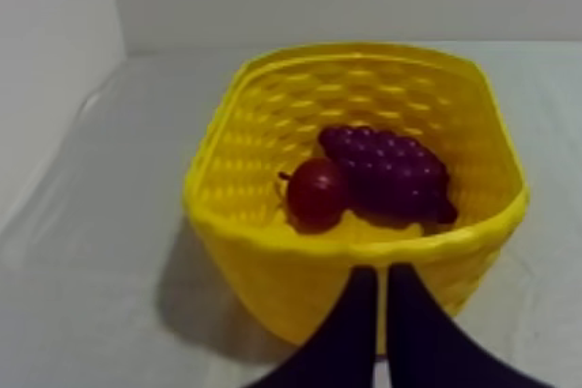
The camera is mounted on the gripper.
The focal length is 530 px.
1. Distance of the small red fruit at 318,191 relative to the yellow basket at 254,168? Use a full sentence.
The Euclidean distance from the yellow basket at 254,168 to the small red fruit at 318,191 measures 5.4 cm.
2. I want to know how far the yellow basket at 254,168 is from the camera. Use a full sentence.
In camera coordinates, the yellow basket at 254,168 has a depth of 39.3 cm.
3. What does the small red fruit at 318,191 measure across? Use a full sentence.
A grasp on the small red fruit at 318,191 requires a jaw opening of about 5.0 cm.
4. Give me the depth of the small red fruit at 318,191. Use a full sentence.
The distance between the lens and the small red fruit at 318,191 is 38.2 cm.
